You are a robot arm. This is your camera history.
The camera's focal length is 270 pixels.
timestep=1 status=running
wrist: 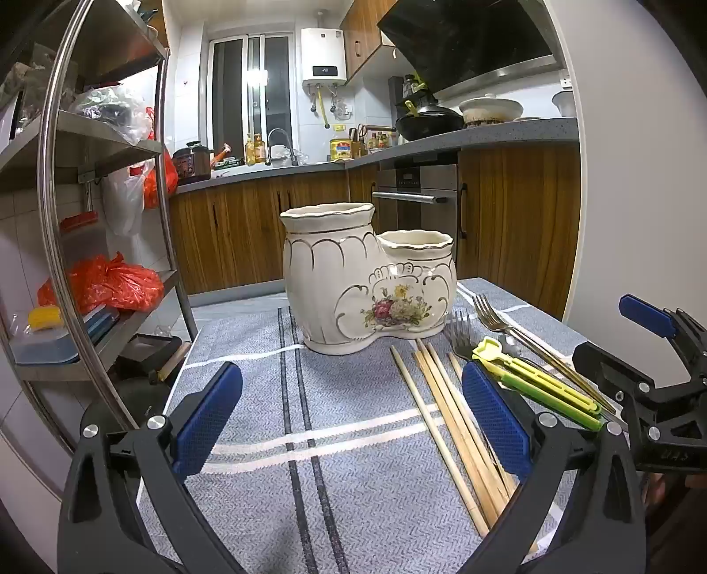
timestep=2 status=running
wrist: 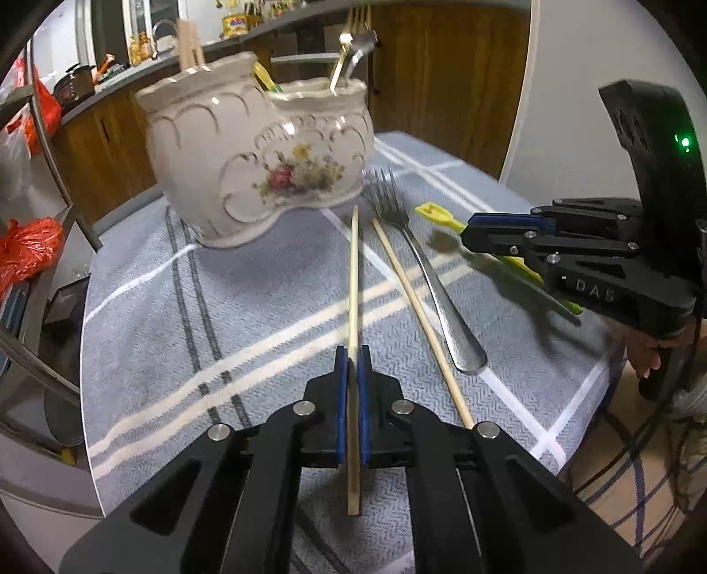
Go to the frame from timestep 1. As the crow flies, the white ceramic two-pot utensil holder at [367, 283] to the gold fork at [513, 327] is 181 mm.
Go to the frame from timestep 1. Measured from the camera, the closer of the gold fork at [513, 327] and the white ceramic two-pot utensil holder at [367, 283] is the white ceramic two-pot utensil holder.
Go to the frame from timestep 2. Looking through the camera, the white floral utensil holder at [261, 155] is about 150 mm away.
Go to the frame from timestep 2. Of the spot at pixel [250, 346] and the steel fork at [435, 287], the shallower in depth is the spot at pixel [250, 346].
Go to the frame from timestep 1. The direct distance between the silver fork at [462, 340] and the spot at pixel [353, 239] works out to 152 mm.
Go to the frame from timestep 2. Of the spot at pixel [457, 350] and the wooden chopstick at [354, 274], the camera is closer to the spot at pixel [457, 350].
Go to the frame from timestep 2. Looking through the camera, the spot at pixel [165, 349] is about 137 mm away.
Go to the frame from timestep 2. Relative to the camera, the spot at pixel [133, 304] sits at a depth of 158 mm.
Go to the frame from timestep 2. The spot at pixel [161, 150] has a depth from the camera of 118 mm.
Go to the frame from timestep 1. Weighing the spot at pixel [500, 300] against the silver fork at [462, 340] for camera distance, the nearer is the silver fork at [462, 340].
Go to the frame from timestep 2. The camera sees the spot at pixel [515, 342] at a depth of 138 mm.
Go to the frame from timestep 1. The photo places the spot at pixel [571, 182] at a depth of 334 mm.
